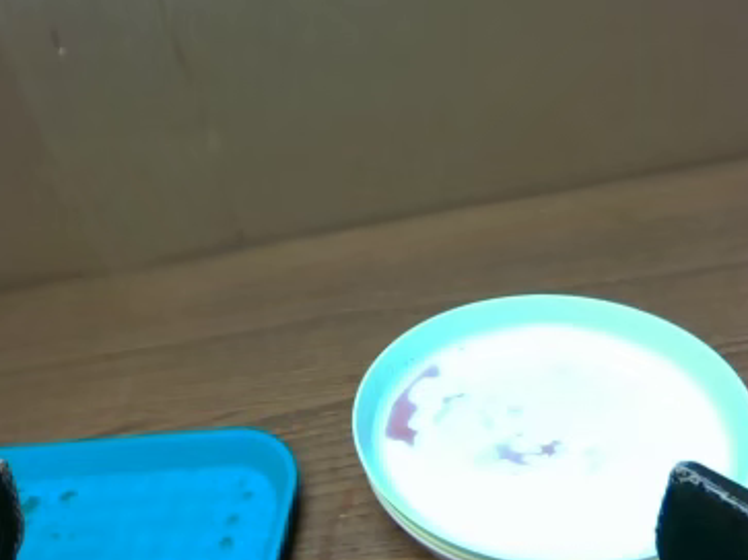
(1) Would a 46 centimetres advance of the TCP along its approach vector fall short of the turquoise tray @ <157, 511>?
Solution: No.
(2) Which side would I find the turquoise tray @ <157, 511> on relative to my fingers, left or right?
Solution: left
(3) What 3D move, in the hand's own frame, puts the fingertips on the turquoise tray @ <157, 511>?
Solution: Left by 9.7 centimetres, down by 20.4 centimetres, forward by 19.4 centimetres.
